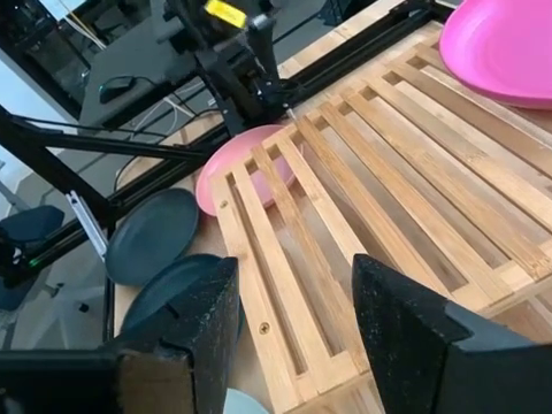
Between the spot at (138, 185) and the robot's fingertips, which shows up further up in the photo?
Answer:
the spot at (138, 185)
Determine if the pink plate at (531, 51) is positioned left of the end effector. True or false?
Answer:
false
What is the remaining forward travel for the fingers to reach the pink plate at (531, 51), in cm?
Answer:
21.8
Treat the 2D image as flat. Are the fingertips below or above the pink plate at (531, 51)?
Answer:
below
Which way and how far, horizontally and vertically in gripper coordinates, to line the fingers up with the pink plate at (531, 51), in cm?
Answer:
right by 19.9, up by 6.9
